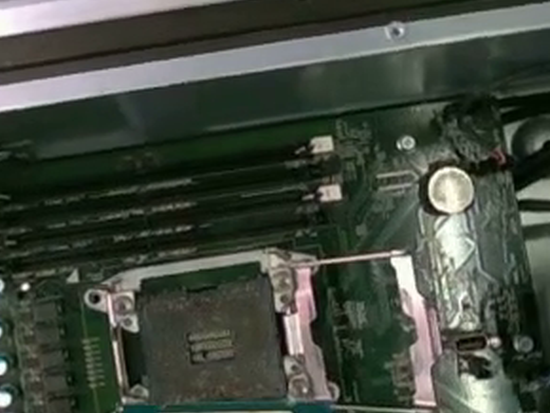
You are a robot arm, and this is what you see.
The surface at (131,218) and the surface at (541,108) are 19.7cm apart.
Of the surface at (116,78) and the surface at (61,260), the one with the larger depth is the surface at (61,260).
The depth of the surface at (184,321) is 32.4cm.
The 3D distance between the surface at (116,78) and the surface at (61,260) comes to 16.0cm.
In this image, the depth of the surface at (433,108) is roughly 34.6cm.
From the lens, the surface at (541,108) is about 36.7cm away.
The distance from the camera to the surface at (131,218) is 32.5cm.
